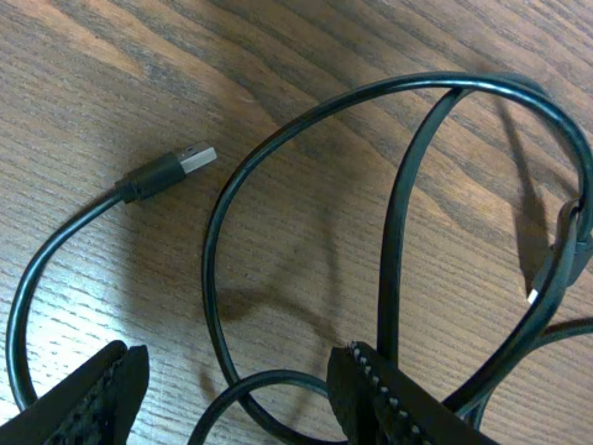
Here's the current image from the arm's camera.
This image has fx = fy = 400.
Input: Can you tell me the distance from the gripper's fingers to the small USB plug at x=169, y=168?
(A) 0.074 m (B) 0.162 m
Output: (A)
